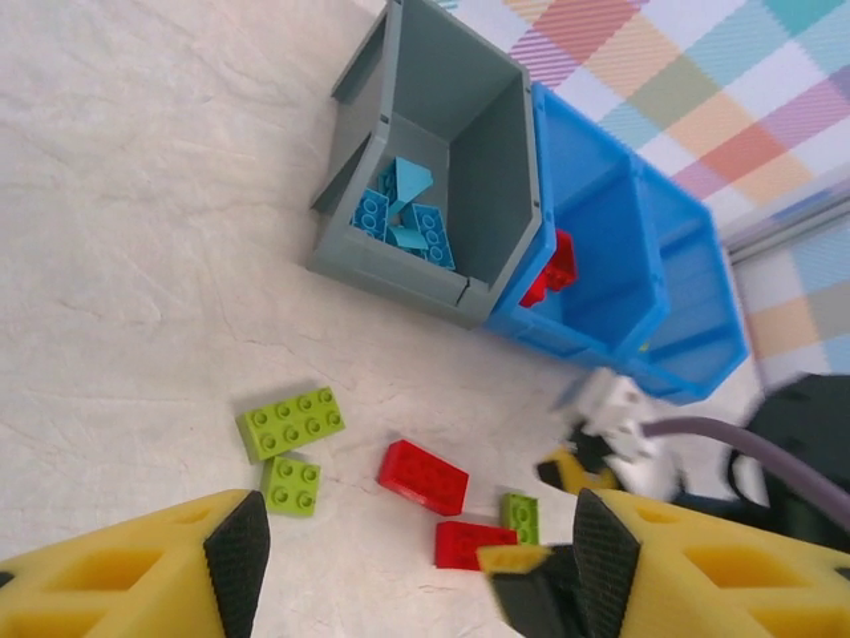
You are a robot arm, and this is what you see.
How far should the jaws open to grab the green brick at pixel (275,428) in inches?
I'd estimate 1.2 in.
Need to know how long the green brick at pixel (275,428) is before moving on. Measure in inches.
Roughly 2.6 in.
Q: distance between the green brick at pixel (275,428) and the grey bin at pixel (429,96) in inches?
Roughly 14.2 in in a straight line.
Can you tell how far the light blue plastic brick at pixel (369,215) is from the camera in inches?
It's about 17.0 in away.
